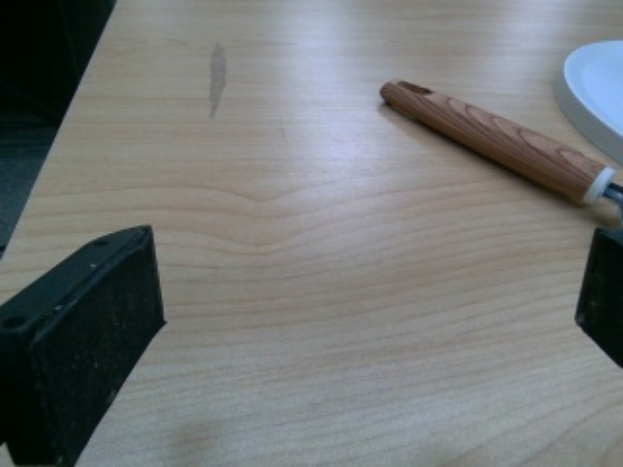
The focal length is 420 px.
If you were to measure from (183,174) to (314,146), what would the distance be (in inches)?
2.46

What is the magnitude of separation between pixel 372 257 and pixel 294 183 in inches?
2.01

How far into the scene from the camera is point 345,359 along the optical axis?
0.129 m

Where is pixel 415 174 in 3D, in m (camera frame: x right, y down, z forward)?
(0.049, -0.028, 0.196)

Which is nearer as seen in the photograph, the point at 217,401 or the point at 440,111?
the point at 217,401

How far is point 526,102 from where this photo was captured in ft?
0.835

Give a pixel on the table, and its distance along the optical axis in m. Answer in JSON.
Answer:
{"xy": [302, 242], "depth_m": 0.162}

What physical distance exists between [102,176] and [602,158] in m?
0.246

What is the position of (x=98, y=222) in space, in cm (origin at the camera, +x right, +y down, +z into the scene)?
(-8.1, -0.4, 16.3)

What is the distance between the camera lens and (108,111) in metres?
0.216

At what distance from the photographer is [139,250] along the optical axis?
0.271ft

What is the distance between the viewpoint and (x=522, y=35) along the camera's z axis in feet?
1.095

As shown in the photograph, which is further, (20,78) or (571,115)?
(20,78)

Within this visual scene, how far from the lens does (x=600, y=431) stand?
0.386 ft

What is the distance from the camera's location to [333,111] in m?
0.230

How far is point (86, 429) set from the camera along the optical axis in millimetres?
67

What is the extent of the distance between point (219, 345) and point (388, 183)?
10.3cm

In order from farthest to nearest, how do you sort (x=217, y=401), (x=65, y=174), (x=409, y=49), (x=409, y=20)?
(x=409, y=20)
(x=409, y=49)
(x=65, y=174)
(x=217, y=401)
